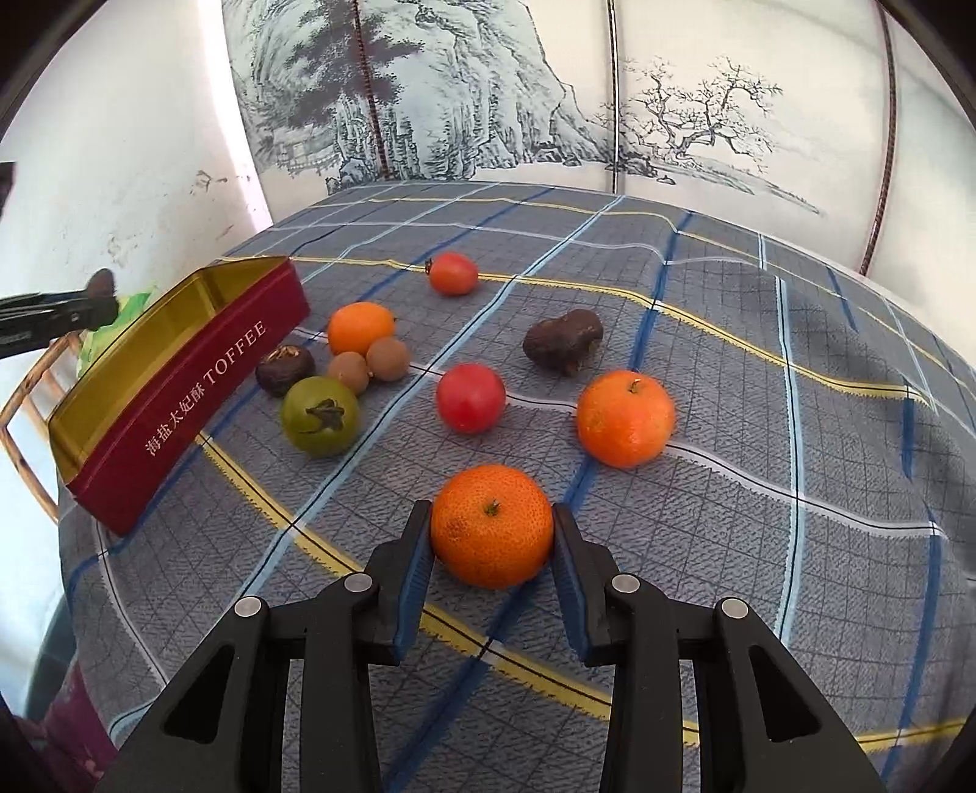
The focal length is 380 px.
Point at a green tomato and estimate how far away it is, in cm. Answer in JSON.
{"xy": [320, 415], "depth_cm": 14.9}
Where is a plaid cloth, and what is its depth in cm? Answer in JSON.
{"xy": [793, 487], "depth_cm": 13.2}
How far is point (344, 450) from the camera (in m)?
0.172
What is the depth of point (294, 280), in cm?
24.7
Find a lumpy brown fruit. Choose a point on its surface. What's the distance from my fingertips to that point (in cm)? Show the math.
Where the fingertips would meet: pixel (492, 516), depth ≈ 12.9 cm
Lumpy brown fruit: pixel (563, 341), depth ≈ 17.5 cm
Ahead = object depth - fingertip depth = 17.5 - 12.9 = 4.6 cm
Right of the fingertips ≈ 3.4 cm
Down from the fingertips ≈ -7.0 cm
Straight-line distance = √(ahead² + right² + down²) = √(4.6² + 3.4² + (-7.0)²) = 9.0 cm
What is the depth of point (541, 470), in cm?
15.4
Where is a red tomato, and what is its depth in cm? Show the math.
Position in the image: (471, 398)
Edges: (470, 363), (470, 434)
Size in pixels = 434 - 363 = 71 px
True size ≈ 3.1 cm
Depth = focal length · true size / size in pixels = 380 · 3.1 / 71 = 16.6 cm
